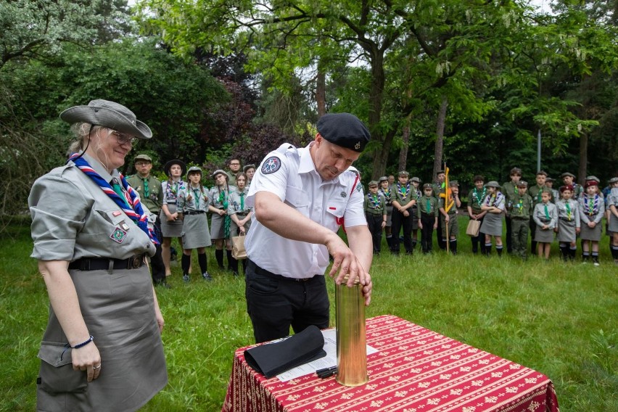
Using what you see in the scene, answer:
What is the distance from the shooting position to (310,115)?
20062 mm

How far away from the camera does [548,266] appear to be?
8.34 m

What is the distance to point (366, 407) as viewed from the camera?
1535 mm

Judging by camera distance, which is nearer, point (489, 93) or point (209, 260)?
point (209, 260)

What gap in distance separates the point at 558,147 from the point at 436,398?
10141 millimetres

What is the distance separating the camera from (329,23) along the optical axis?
9.69 m

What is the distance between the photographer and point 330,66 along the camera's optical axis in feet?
36.0

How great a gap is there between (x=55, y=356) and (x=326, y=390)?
117 centimetres

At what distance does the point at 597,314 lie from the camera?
5.47m

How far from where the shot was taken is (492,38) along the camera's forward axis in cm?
858

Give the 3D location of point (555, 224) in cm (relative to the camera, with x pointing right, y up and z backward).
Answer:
(539, -40, -941)

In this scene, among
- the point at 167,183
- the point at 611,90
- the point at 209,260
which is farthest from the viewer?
the point at 611,90

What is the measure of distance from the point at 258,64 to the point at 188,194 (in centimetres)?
511

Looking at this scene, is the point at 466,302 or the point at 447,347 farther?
the point at 466,302

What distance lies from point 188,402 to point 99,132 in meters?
2.38

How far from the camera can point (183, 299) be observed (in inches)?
236

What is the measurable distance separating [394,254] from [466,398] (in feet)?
27.7

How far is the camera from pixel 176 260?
9.12m

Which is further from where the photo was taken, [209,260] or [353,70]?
[353,70]

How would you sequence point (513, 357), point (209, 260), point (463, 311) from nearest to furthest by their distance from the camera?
1. point (513, 357)
2. point (463, 311)
3. point (209, 260)

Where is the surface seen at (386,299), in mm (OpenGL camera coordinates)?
(1098, -1313, -6062)

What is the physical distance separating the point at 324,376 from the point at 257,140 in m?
12.8

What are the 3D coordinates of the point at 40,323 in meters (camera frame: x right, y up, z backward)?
(-3.12, -1.36, -5.00)
